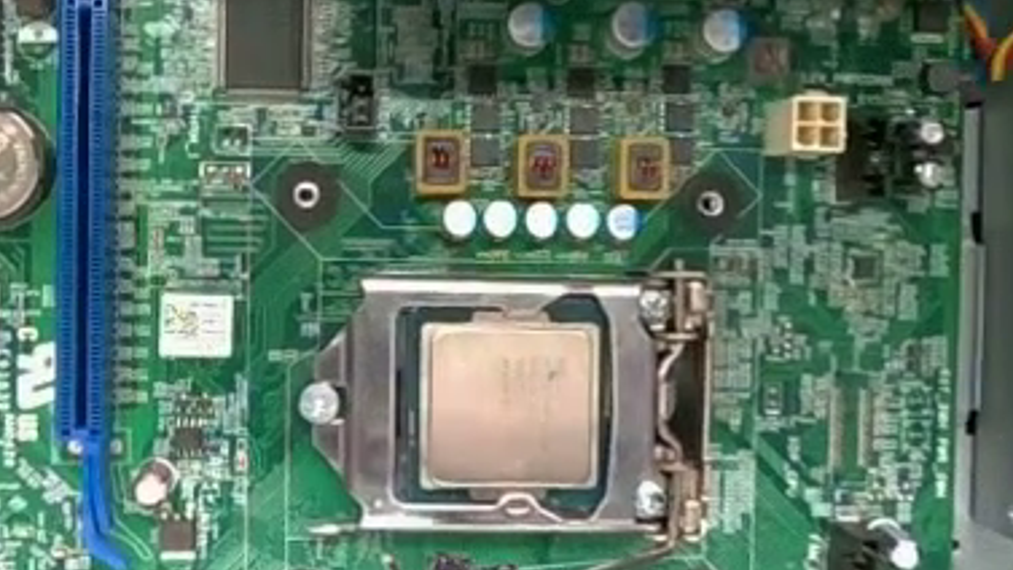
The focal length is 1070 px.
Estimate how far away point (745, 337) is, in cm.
20.1
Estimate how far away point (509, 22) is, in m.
0.189
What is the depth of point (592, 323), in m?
0.194
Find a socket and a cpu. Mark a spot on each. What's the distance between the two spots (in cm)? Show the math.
Socket: pixel (356, 418), depth ≈ 19.5 cm
Cpu: pixel (511, 404), depth ≈ 19.2 cm
Difference in the image plane ≈ 2.8 cm
Depth difference = 19.5 − 19.2 = 0.3 cm
Distance = √(difference in the image plane² + depth difference²) = √(2.8² + 0.3²) = 2.8 cm
